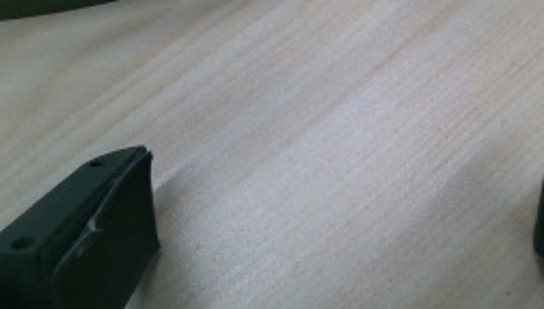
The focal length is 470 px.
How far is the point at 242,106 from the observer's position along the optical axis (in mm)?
114

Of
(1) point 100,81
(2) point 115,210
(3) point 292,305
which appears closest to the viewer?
(2) point 115,210

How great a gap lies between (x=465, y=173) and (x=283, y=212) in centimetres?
4.3

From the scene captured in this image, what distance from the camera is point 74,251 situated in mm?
66

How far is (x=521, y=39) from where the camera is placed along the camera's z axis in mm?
118

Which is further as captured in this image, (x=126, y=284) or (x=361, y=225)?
(x=361, y=225)

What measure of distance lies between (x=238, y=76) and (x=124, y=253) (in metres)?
0.055

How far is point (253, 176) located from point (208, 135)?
0.59 inches

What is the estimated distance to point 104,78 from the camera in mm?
119

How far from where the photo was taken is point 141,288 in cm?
10.0

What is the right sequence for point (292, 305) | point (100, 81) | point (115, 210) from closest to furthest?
point (115, 210), point (292, 305), point (100, 81)

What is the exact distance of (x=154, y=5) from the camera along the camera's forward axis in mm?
126

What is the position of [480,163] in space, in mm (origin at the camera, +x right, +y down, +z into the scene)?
(49, 2, 107)

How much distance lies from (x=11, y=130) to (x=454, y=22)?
11.4 centimetres

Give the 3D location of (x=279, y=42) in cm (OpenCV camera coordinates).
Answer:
(0.2, -2.9, 12.1)

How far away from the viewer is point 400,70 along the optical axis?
0.116 metres

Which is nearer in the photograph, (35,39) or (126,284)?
(126,284)

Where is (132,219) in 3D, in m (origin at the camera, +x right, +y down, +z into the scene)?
(-0.023, 0.011, 0.081)

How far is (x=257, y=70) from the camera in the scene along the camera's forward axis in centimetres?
11.8

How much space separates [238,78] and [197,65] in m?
0.011

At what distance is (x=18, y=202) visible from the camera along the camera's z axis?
10.8cm
